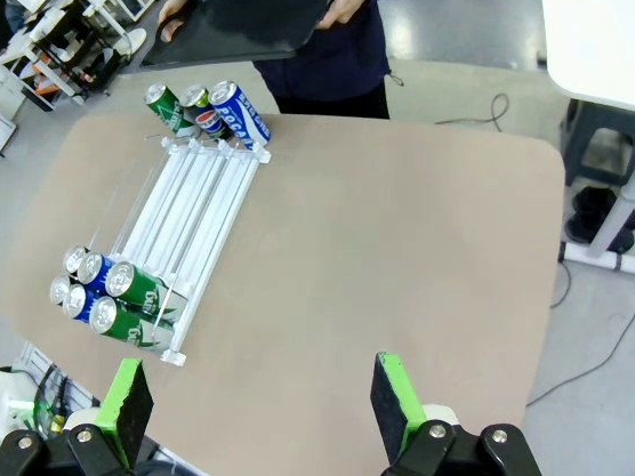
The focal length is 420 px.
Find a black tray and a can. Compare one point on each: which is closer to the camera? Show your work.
Black tray: pixel (263, 17), depth ≈ 58.1 cm
Can: pixel (238, 112), depth ≈ 64.3 cm
Compare the depths: 58.1 < 64.3
Closer: black tray
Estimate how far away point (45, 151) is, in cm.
301.3
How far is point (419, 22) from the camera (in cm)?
190.2
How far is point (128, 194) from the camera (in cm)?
82.8
